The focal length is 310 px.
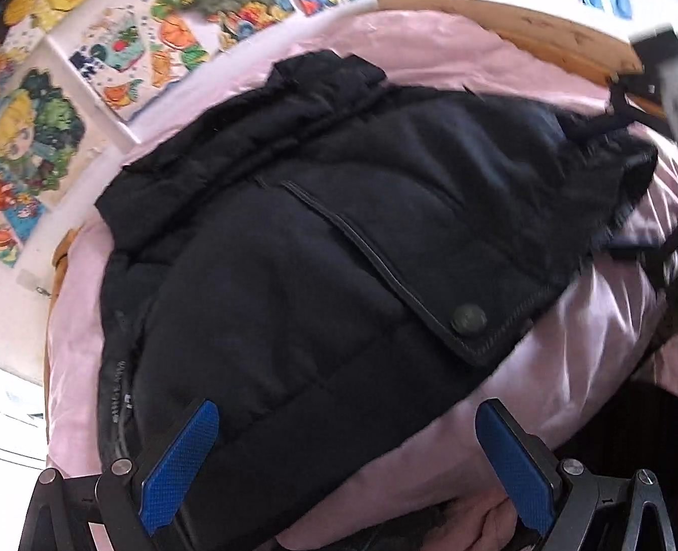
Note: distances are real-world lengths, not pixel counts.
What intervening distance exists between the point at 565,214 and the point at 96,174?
90.6 cm

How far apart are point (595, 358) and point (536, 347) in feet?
0.165

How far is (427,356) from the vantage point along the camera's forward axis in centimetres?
11.6

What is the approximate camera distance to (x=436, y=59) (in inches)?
16.54

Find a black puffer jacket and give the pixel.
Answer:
[312, 244]

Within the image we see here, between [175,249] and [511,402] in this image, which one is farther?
[175,249]

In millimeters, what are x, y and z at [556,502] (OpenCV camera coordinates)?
(53, 53, 45)

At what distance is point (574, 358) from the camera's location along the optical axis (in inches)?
5.55

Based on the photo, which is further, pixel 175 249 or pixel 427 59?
pixel 427 59

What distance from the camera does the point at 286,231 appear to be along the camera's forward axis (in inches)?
6.42

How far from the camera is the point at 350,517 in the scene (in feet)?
0.430

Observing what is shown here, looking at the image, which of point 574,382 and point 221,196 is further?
point 221,196

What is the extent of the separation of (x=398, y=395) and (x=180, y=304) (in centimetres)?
11.6

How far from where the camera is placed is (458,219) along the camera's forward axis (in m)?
0.158

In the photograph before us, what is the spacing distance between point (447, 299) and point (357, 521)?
5.10 inches

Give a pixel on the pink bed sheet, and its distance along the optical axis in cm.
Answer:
(589, 314), 14.6 cm

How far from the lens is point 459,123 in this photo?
0.206 m

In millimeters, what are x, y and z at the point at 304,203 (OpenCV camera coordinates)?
(-20, -43, 181)

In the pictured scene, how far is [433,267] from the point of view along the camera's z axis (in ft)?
0.459
